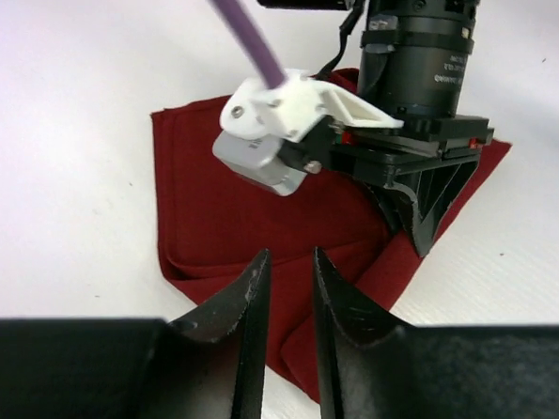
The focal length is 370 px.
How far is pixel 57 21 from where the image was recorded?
0.431m

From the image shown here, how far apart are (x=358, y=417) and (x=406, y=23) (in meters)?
0.178

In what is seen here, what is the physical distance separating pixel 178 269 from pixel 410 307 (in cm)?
18.1

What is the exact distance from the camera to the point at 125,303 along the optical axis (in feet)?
0.949

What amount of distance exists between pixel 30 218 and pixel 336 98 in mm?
307

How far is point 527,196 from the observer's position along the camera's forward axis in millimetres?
291

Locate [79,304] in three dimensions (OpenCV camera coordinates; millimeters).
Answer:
(-157, 75, 293)

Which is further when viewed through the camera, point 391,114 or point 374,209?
point 374,209

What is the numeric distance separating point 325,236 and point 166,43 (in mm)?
276

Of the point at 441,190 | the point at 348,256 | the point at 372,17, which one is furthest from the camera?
the point at 348,256

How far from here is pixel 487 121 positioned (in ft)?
0.682

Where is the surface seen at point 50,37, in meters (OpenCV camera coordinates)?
(-0.258, -0.195, 0.421)

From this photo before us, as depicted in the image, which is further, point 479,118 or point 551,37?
point 551,37

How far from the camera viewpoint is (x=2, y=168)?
0.353 meters

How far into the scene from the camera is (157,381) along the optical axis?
0.044 meters

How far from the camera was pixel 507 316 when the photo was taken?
25.8 centimetres

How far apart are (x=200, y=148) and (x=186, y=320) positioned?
27.4cm

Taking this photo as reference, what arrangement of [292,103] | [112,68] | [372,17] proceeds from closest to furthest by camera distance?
1. [292,103]
2. [372,17]
3. [112,68]

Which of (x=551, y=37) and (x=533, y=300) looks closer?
(x=533, y=300)

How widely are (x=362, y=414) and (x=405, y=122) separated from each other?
144 mm

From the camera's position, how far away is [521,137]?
0.312m

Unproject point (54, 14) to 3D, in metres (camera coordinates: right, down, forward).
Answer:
(-0.263, -0.228, 0.436)

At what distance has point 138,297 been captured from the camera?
0.290 m
